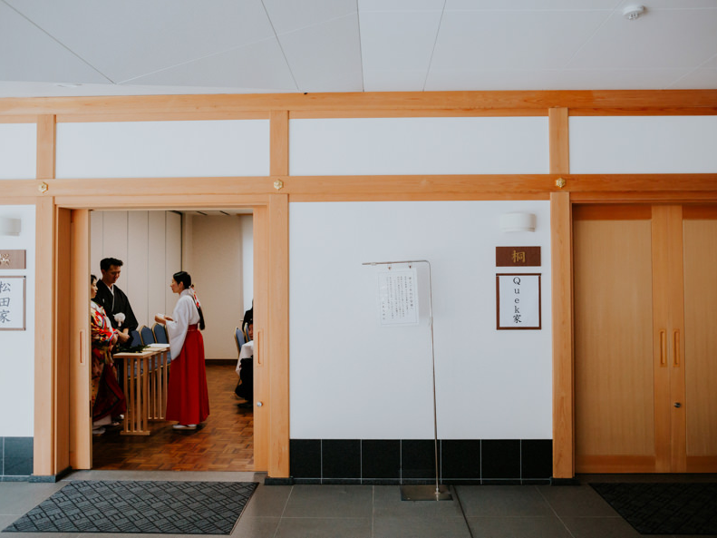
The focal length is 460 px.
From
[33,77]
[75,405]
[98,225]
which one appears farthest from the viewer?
[98,225]

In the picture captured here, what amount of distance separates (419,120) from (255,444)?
261cm

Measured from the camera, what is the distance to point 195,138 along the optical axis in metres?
3.32

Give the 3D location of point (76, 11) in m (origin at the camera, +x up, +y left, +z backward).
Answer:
(1.21, 1.33, -2.20)

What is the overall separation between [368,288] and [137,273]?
4.61 metres

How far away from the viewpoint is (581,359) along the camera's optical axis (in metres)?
3.35

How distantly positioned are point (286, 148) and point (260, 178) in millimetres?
280

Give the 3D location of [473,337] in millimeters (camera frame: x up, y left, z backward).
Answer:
(-482, -806, -3234)

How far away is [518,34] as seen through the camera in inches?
101

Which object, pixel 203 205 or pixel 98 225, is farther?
pixel 98 225

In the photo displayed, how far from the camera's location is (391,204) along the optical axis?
3263 millimetres

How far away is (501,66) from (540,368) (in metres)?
2.03

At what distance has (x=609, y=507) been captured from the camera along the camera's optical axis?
286cm

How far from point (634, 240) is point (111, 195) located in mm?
3789

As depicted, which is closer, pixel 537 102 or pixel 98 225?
pixel 537 102

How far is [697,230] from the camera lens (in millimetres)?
3369

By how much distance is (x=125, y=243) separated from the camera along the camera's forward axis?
20.5 ft

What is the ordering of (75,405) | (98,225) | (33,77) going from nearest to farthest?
1. (33,77)
2. (75,405)
3. (98,225)

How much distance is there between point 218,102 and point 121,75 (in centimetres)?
60

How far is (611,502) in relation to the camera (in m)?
2.92

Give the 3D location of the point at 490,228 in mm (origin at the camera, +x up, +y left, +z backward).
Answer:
(285, -927, -3233)

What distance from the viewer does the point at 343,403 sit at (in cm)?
324
